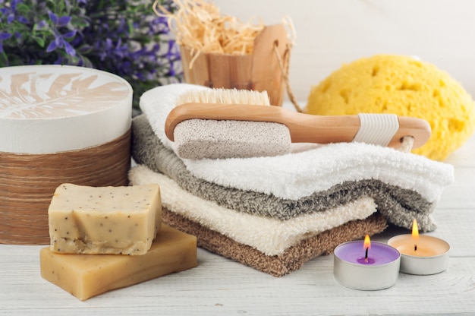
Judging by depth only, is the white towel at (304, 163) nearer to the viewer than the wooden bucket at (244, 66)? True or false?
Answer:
True.
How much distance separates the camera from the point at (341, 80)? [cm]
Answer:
Somewhere near 88.8cm.
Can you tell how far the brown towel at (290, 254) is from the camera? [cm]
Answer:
67.2cm.
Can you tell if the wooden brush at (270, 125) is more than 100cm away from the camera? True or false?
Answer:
False.
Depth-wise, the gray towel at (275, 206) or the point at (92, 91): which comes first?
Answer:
The gray towel at (275, 206) is closer to the camera.
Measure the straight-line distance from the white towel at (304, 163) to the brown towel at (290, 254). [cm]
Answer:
About 6.0cm, straight-line.
